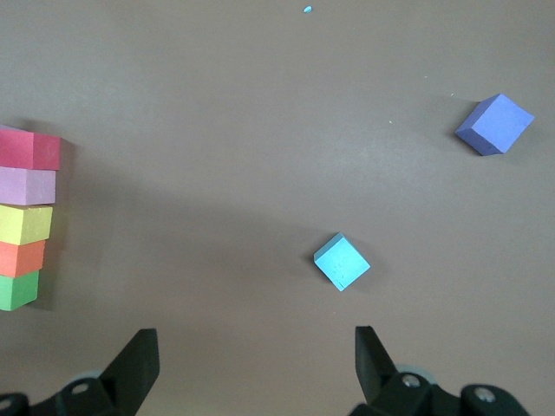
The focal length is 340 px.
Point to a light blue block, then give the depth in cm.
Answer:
[341,261], 50.6 cm

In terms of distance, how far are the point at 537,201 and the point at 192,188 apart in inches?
21.93

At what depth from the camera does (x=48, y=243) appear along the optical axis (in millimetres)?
607

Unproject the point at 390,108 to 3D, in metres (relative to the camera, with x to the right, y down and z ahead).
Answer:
(0.177, -0.161, 0.533)

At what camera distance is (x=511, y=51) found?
0.510m

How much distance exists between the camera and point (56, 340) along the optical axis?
2.042 feet

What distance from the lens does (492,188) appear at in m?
0.529

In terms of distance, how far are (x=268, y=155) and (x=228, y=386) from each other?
415mm

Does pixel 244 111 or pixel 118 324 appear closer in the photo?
pixel 244 111

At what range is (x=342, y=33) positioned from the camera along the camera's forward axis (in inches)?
20.86

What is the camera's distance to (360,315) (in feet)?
1.855

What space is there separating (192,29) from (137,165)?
0.247 meters

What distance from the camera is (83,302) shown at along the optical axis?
611mm

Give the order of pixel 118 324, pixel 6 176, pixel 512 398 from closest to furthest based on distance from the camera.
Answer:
pixel 512 398 < pixel 6 176 < pixel 118 324

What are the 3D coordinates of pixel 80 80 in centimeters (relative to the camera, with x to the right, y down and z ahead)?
(-34.5, -22.4, 57.5)

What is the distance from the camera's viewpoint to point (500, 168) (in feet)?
1.723

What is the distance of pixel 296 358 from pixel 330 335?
0.241 ft

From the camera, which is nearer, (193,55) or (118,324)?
(193,55)
